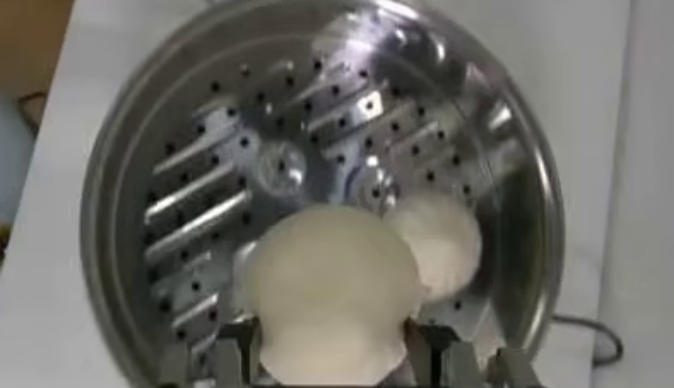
Operator: What is the true 3D distance from the bun at (327, 294) to point (36, 23)? Round it.
Robot: I'd say 1.32 m.
